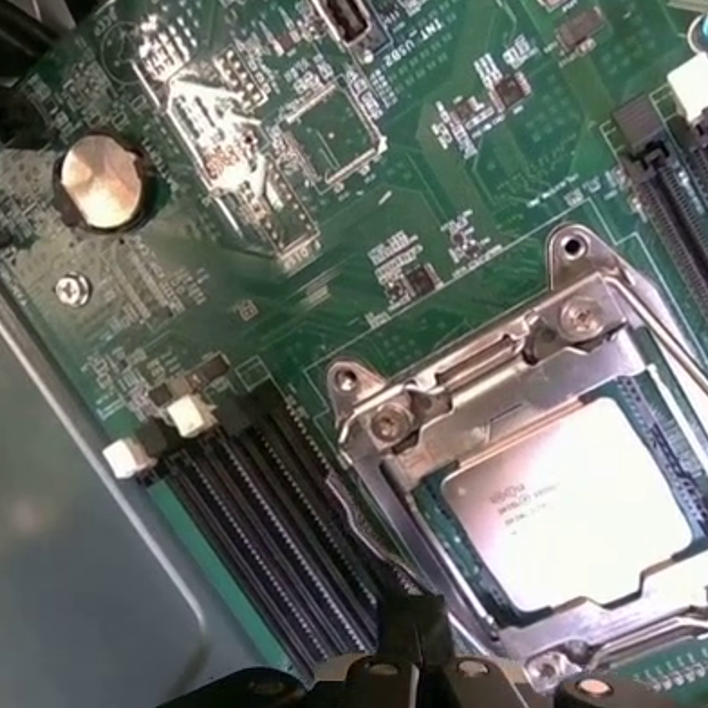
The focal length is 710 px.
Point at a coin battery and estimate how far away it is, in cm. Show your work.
Pixel: (102, 181)
Opposite edges: (103, 134), (103, 232)
Span in the image = 232 - 134 = 98 px
Physical span ≈ 2.1 cm
Distance from the camera = focal length × physical span / span in the image = 710 × 2.1 / 98 = 15.2 cm
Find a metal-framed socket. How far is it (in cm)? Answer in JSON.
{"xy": [575, 481], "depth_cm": 15.0}
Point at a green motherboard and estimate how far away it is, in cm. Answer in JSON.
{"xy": [376, 174], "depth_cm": 14.9}
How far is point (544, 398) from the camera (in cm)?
14.7
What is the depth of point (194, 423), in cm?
15.3
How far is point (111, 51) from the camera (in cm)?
15.3
